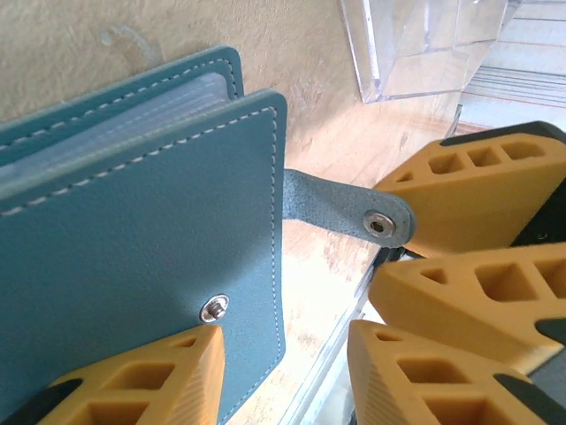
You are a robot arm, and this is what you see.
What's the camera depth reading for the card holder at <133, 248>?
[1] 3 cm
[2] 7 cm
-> 2
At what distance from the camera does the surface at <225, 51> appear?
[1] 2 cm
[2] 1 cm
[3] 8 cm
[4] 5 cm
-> 3
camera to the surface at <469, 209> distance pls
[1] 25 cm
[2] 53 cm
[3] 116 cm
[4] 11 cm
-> 4
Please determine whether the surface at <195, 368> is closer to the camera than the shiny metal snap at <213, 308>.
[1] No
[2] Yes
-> 2
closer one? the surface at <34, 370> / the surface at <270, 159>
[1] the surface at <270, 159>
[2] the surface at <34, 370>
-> 2
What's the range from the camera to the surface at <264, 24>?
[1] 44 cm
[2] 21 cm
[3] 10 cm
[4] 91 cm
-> 3
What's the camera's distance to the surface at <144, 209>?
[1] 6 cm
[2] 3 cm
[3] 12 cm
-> 1
